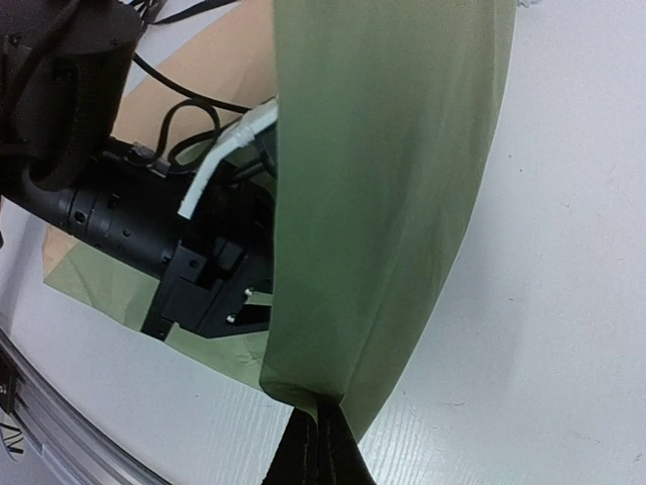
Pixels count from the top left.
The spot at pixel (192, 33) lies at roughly thirty-seven centimetres from the camera.
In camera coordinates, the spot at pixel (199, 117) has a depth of thirty-two centimetres.
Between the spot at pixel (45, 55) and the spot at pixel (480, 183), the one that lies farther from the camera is the spot at pixel (480, 183).
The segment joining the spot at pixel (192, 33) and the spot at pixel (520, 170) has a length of forty centimetres.
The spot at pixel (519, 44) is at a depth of twenty-three centimetres.
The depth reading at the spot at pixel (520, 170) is twenty-one centimetres.
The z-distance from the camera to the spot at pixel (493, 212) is twenty-one centimetres.
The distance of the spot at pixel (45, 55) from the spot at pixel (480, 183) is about twenty-five centimetres.
